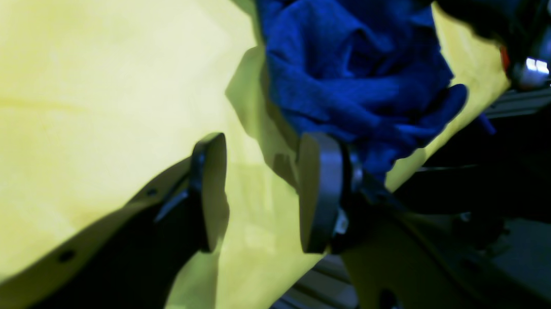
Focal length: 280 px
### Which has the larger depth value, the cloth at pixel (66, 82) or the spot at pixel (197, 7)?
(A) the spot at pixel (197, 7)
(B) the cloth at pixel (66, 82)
(A)

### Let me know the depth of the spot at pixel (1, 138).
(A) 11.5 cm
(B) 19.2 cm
(A)

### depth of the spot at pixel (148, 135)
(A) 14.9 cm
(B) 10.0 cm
(A)

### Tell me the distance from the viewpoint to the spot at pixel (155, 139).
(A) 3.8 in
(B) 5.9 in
(B)

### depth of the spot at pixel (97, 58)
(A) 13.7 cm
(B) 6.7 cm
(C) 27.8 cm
(A)

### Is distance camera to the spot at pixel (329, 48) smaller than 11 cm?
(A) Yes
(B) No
(B)

